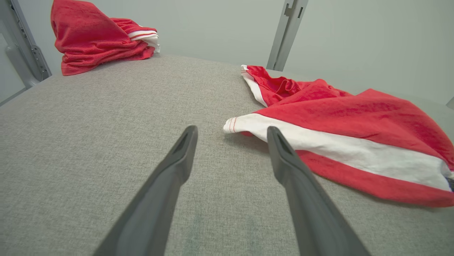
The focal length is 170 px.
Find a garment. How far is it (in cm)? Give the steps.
Pixel: (98, 39)
Opposite edges: (56, 38), (136, 23)
Span in the image = √((136 − 56)² + (38 − 23)²) = 81 px
Actual span ≈ 14.4 cm
Distance from the camera = focal length × actual span ÷ span in the image = 170 × 14.4 ÷ 81 = 30.2 cm
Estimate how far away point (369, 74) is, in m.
0.745
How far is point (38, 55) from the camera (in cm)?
65.0
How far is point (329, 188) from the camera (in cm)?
18.9
